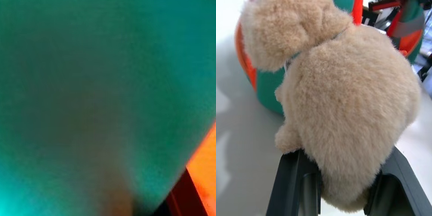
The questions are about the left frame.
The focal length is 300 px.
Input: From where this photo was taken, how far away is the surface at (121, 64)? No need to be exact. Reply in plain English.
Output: The estimated depth of the surface at (121, 64) from the camera is 6 centimetres.
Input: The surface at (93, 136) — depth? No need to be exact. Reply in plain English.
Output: From where the picture was taken, the surface at (93, 136) is about 6 centimetres away.
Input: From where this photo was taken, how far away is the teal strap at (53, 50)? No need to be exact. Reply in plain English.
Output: Along the camera's viewing axis, the teal strap at (53, 50) is 6 centimetres out.
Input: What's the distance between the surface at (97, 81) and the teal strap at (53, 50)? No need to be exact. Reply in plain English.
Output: Measured point to point, the surface at (97, 81) and the teal strap at (53, 50) are 1 centimetre apart.
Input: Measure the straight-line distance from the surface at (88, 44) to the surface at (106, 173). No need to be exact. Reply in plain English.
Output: The segment joining the surface at (88, 44) and the surface at (106, 173) has a length of 3 centimetres.
